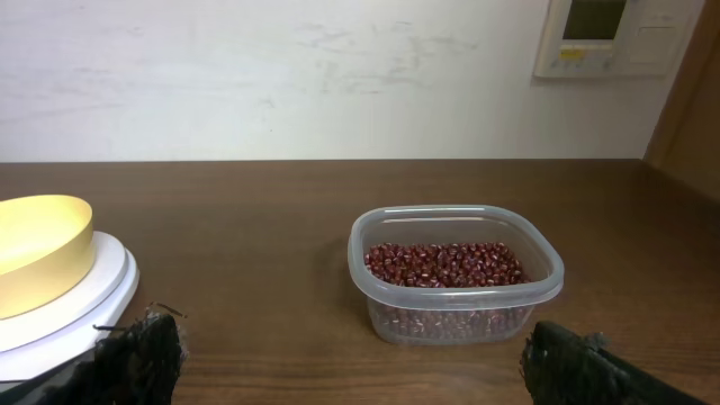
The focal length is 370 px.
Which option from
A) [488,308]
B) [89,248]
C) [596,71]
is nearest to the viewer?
[488,308]

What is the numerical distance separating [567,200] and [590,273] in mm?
167

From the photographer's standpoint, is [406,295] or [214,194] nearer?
[406,295]

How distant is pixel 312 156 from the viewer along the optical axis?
62.4 cm

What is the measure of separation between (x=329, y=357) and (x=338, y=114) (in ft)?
1.319

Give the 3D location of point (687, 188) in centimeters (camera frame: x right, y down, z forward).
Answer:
(51.1, -2.1, 55.8)

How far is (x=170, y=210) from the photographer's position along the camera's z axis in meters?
0.471

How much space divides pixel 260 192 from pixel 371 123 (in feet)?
0.707

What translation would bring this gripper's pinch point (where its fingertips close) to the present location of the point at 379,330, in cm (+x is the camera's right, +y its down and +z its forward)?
(1.8, 6.8, 19.8)

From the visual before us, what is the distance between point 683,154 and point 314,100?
1.984 ft

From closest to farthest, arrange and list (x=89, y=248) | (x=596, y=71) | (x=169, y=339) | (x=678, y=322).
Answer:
(x=169, y=339), (x=89, y=248), (x=678, y=322), (x=596, y=71)

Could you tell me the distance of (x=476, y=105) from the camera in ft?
1.954

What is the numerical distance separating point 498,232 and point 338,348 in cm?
17.8

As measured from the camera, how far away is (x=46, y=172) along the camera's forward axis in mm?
561

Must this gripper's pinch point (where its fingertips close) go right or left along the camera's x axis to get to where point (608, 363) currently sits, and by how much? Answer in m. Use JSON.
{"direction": "right", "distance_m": 0.047}

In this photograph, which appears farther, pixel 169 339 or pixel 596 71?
pixel 596 71

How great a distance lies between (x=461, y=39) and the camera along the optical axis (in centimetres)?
54.4

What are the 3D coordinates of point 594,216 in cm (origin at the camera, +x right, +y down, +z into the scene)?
(31.4, 1.9, 47.9)

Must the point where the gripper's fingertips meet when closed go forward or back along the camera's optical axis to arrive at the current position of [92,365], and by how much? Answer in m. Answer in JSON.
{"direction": "back", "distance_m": 0.029}

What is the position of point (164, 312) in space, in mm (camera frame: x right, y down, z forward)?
(-171, 98, 322)

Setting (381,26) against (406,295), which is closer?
(406,295)

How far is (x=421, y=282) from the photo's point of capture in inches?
11.61

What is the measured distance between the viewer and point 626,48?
0.558 metres

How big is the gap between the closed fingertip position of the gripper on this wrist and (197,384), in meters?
0.226

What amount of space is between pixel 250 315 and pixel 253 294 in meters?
0.027

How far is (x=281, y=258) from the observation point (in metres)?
0.392

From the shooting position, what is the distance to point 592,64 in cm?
56.5
